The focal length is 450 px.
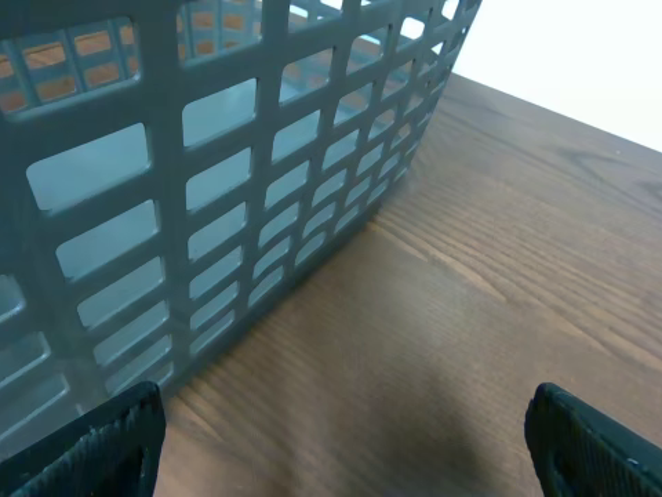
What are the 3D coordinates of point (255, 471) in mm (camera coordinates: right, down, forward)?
(-35, 105, 212)

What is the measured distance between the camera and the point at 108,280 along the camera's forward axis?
122 millimetres

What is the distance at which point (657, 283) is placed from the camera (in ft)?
1.13

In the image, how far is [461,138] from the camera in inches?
18.03

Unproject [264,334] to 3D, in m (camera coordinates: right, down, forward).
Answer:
(-0.039, 0.051, 0.264)

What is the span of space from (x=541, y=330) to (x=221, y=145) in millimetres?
255

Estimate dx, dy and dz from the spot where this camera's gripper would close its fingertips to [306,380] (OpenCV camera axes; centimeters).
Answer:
(-1.5, 3.9, 15.3)

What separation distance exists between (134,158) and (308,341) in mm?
191

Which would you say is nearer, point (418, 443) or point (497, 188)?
point (418, 443)

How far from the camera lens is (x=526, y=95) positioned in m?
0.56

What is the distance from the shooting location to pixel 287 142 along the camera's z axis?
17.2cm

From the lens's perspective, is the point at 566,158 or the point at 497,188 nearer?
the point at 497,188

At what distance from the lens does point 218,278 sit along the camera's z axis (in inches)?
7.25

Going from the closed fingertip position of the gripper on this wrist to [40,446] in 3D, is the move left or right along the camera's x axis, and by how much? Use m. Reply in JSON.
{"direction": "left", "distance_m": 0.046}

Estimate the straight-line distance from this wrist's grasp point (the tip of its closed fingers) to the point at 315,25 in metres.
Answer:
0.10

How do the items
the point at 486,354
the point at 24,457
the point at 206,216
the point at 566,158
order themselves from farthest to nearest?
the point at 566,158
the point at 486,354
the point at 206,216
the point at 24,457

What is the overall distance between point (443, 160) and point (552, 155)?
13.1cm

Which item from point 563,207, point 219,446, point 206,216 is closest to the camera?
point 206,216

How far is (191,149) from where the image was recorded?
0.384 feet

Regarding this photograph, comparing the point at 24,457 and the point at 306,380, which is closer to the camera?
the point at 24,457

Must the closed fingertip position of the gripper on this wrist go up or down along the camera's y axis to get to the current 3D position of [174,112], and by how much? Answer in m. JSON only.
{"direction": "up", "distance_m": 0.066}

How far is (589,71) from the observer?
1.667 ft

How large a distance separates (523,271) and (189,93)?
0.29m

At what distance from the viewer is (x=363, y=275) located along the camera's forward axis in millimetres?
308

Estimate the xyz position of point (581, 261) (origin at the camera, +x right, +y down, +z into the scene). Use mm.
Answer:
(199, 10, 349)

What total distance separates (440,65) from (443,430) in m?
0.20

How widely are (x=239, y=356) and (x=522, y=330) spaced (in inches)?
7.19
